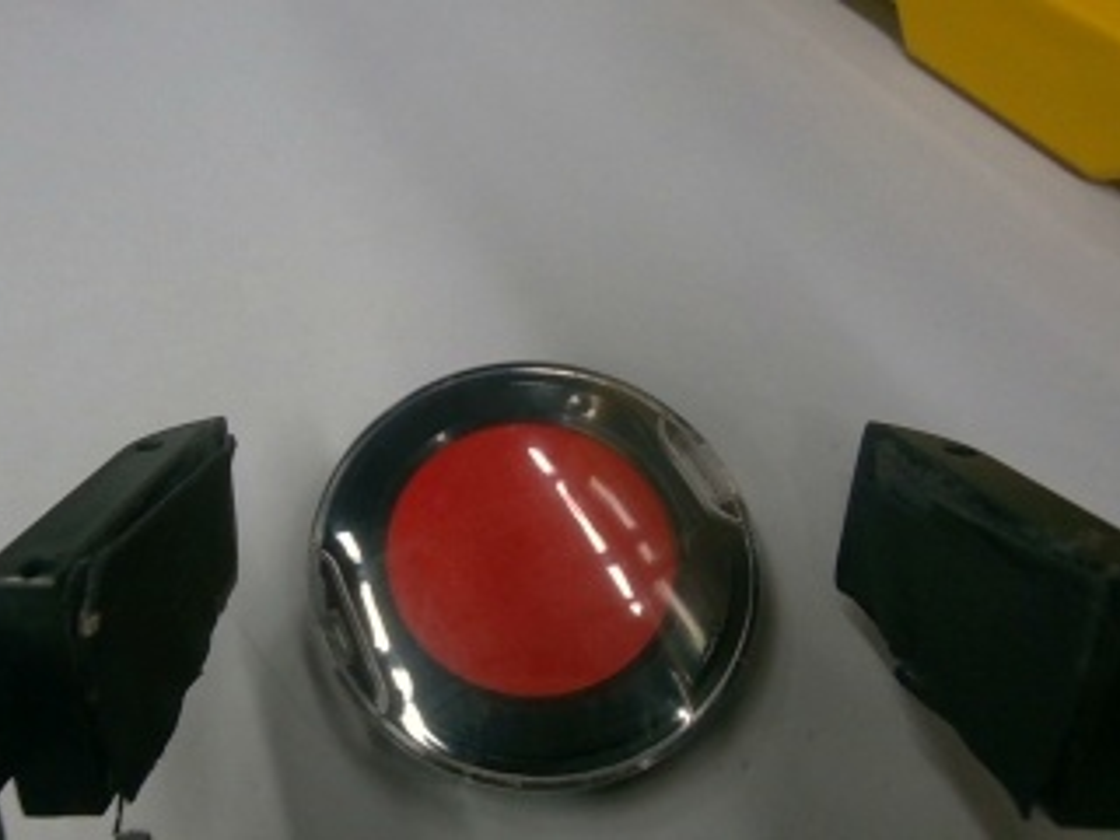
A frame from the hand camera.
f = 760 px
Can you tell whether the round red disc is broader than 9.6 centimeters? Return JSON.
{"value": false}

